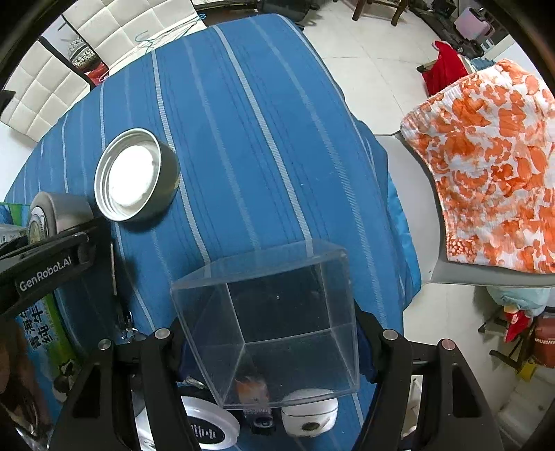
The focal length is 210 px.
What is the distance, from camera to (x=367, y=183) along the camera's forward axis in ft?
0.46

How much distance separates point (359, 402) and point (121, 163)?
0.962 ft

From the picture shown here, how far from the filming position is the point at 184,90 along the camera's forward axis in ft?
0.46

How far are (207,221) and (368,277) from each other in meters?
0.12

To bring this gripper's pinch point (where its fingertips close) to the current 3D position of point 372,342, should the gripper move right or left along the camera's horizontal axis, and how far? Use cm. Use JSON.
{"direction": "right", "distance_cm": 3.8}

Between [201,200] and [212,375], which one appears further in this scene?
[201,200]

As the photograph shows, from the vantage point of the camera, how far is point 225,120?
13.9 centimetres

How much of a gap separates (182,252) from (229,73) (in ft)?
0.49

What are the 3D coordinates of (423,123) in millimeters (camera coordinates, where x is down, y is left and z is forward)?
(-240, -319, 331)

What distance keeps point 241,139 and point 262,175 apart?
3.2cm

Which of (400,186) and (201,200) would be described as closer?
(201,200)

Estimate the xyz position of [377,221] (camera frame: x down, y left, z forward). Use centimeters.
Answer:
(-1.0, -7.3, 14.1)

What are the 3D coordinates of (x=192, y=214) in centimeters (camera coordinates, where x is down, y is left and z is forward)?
(-1.5, 5.8, 14.4)

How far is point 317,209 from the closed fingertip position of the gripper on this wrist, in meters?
0.06

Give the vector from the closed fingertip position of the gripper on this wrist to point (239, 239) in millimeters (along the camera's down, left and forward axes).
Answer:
(-34, 24, 13)

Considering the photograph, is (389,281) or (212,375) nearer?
(212,375)

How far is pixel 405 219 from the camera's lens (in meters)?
0.42

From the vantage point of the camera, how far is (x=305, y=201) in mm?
139

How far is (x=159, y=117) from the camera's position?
0.466 feet

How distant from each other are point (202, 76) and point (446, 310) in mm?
1213

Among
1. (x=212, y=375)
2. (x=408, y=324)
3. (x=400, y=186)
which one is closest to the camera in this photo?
(x=212, y=375)

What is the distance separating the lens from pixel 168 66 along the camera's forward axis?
0.14 metres

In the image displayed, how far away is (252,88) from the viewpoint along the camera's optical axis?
0.450 feet

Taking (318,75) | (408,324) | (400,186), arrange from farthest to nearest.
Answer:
(408,324) > (400,186) > (318,75)

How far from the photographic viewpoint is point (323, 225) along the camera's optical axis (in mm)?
139

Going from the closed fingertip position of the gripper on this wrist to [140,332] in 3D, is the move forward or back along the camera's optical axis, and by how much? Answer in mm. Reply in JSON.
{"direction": "forward", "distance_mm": 23}

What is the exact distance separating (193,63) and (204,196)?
132 mm
